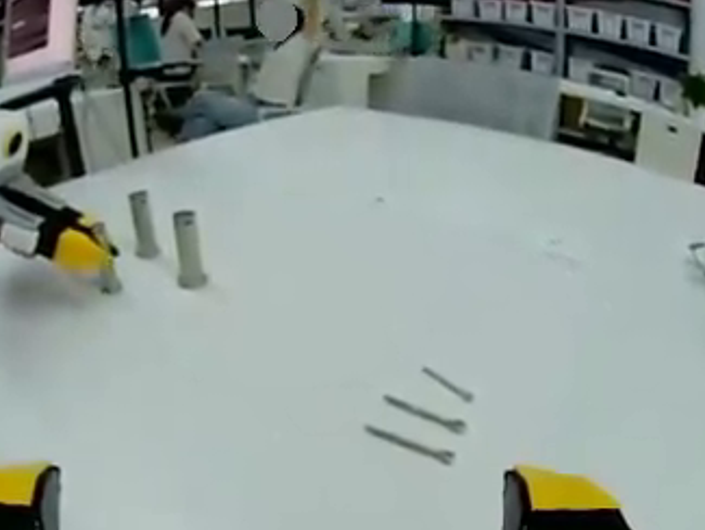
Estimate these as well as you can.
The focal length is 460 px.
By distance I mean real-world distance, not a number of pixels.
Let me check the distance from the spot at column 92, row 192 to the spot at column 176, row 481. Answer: It comes to 0.548m.
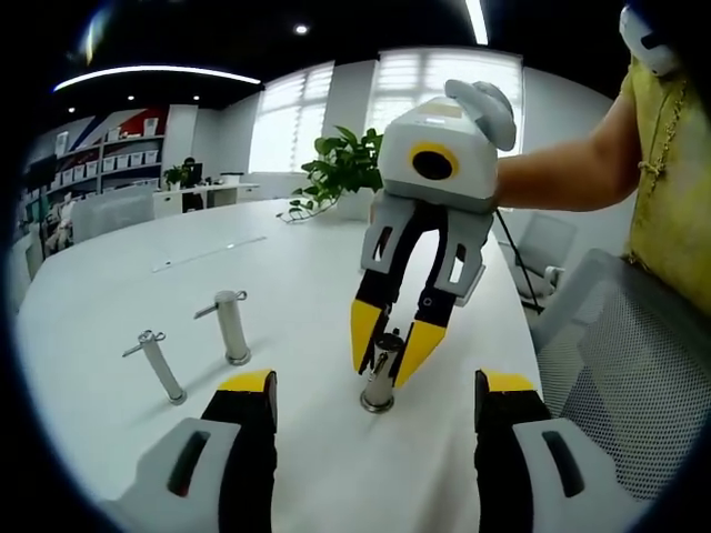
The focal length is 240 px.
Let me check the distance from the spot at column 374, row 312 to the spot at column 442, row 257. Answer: It comes to 0.057m.
